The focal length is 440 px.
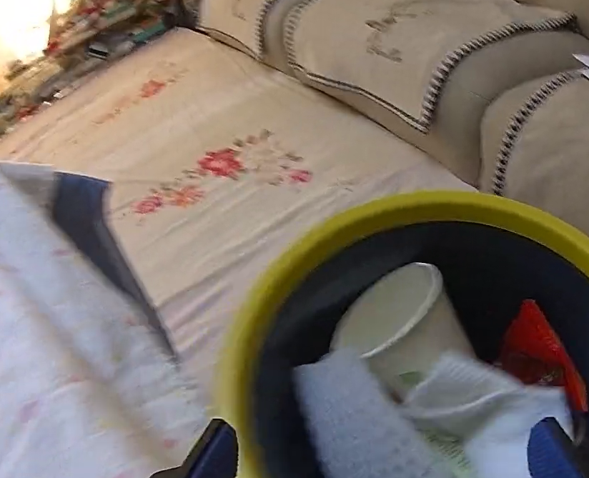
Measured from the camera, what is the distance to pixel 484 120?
0.733 meters

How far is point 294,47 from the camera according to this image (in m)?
1.173

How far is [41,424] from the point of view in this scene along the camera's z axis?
6.02 inches

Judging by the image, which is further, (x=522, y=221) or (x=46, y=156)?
(x=46, y=156)

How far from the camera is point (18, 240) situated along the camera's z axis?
0.256 meters

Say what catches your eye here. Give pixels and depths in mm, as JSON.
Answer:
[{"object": "paper cup", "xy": [407, 320], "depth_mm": 225}, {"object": "red wrapper", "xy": [540, 345], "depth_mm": 231}, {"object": "pale blue knitted cloth", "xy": [375, 459], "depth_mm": 196}, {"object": "white knitted cloth", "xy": [515, 427], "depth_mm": 194}]

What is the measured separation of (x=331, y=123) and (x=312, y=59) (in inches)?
7.42

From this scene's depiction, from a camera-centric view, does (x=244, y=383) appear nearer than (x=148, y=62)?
Yes

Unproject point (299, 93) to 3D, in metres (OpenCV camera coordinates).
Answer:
(0.001, -0.445, 1.294)

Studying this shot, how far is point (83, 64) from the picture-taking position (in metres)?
1.950

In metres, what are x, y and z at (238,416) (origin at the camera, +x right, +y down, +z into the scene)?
(-0.027, 0.078, 0.185)

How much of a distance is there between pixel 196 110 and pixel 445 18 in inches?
32.24

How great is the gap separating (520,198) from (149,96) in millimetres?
1352

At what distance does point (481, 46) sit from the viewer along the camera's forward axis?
764 mm

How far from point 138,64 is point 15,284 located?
1.895 m

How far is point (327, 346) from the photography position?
26.1 centimetres

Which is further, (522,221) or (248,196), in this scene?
(248,196)

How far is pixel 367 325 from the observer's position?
240mm
